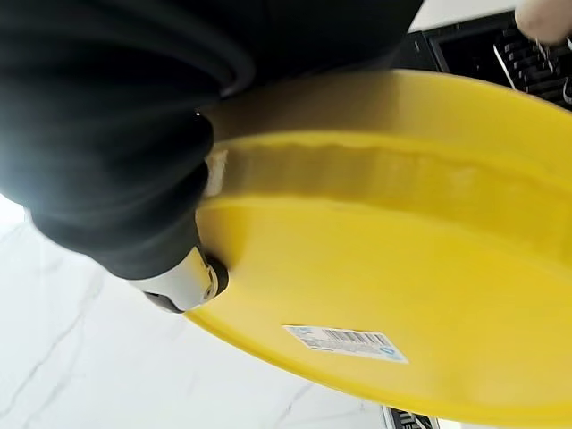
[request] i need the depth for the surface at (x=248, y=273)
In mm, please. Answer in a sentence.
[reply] The depth of the surface at (x=248, y=273) is 128 mm.
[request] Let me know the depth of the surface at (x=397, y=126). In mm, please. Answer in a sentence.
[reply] The image puts the surface at (x=397, y=126) at a depth of 61 mm.
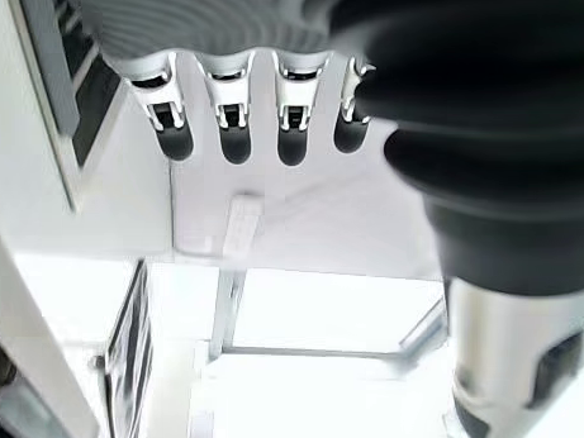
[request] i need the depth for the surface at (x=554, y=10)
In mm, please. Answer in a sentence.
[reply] The depth of the surface at (x=554, y=10) is 44 mm.
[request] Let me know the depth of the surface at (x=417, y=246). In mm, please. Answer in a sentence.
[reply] The image puts the surface at (x=417, y=246) at a depth of 1025 mm.
